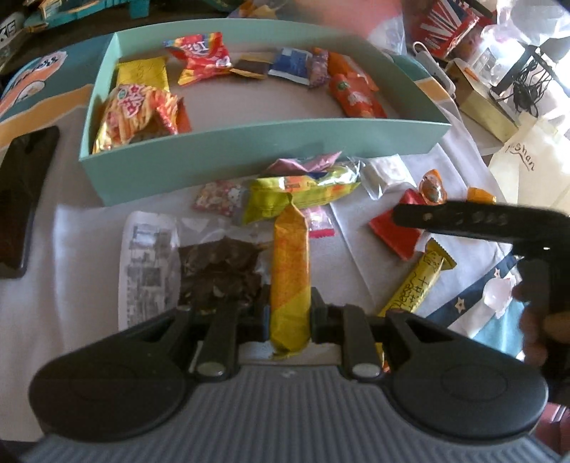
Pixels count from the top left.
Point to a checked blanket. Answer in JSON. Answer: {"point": null}
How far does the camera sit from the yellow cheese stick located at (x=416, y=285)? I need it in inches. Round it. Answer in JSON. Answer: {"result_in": 8}
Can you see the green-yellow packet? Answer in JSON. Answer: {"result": true}
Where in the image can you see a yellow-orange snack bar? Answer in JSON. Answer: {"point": [289, 270]}
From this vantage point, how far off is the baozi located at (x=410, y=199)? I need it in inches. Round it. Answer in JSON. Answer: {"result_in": null}
